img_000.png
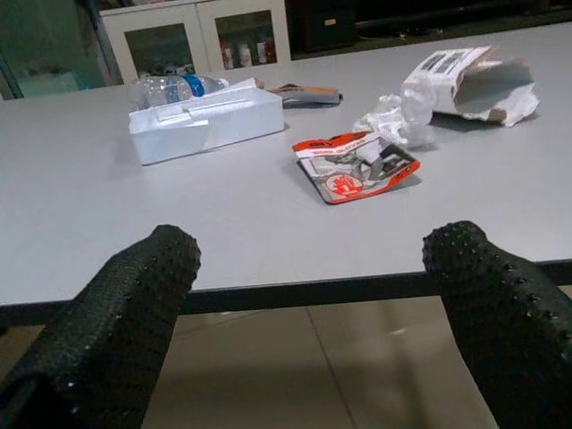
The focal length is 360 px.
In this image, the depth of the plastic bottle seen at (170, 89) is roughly 449 mm.
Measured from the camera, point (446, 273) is 94 mm away.
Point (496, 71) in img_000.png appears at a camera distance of 356 mm.
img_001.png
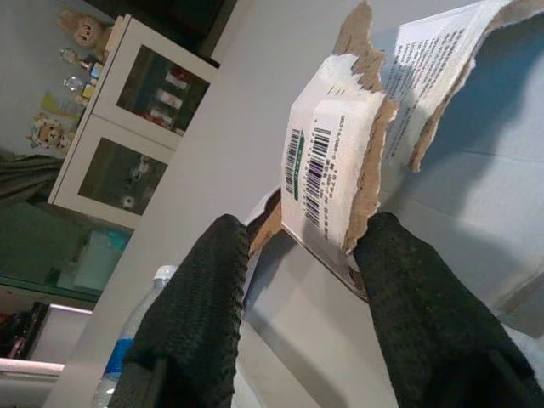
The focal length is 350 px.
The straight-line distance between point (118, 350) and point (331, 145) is 237 mm.
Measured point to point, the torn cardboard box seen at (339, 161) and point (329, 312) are 82 mm apart.
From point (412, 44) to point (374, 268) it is 102 mm.
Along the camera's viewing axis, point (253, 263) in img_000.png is 224 mm out.
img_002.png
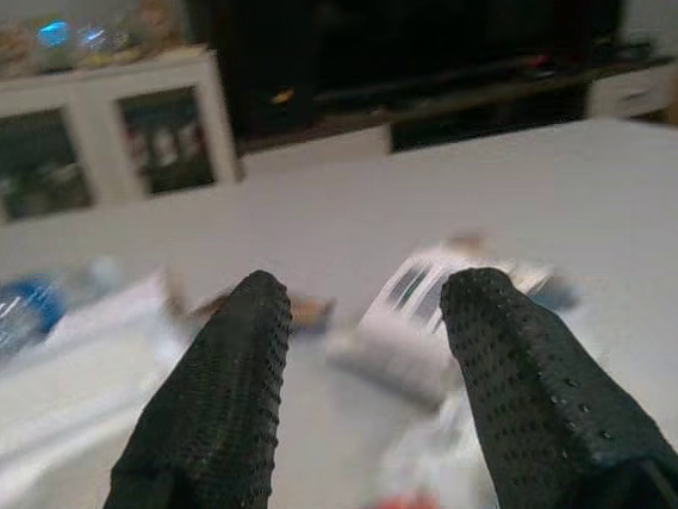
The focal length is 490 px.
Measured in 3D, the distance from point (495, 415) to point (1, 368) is 295 mm.
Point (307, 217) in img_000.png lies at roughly 258 mm from the camera.
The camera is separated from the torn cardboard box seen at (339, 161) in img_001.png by 98 mm.
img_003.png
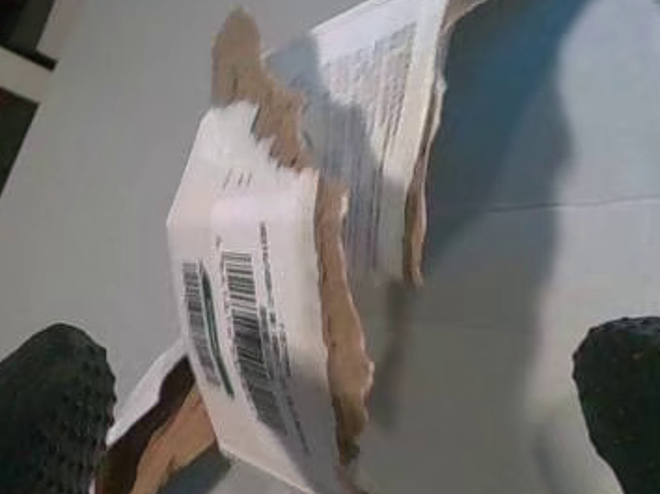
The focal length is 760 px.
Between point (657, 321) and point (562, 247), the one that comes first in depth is point (657, 321).
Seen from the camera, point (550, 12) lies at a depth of 157 mm.
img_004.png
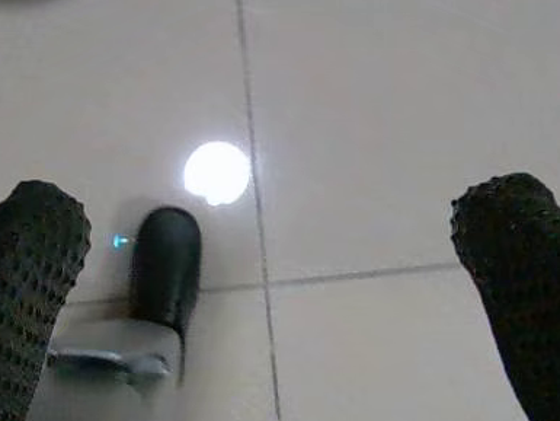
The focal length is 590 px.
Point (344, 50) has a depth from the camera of 624 mm.
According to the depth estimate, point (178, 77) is 602 mm from the camera.
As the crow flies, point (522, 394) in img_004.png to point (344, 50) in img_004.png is 570 mm.
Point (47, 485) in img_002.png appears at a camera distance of 202 mm.
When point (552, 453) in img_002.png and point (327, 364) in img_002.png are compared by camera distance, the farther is point (327, 364) in img_002.png.
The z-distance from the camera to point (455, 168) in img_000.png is 293 mm.
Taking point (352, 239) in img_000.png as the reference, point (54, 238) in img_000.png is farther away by 44 mm.
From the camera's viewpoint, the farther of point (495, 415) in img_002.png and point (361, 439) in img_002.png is point (361, 439) in img_002.png.
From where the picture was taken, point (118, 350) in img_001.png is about 254 mm away.
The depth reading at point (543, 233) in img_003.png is 152 mm.
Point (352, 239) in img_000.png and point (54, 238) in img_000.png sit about 224 mm from each other.
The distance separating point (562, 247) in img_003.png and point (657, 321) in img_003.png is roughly 51 mm.
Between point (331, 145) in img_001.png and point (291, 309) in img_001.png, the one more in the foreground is point (331, 145) in img_001.png.
